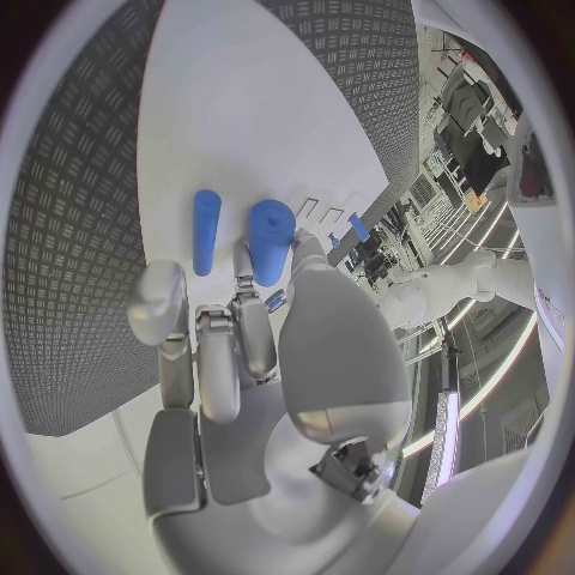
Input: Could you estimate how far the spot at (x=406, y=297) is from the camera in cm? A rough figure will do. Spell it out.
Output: twenty-nine centimetres
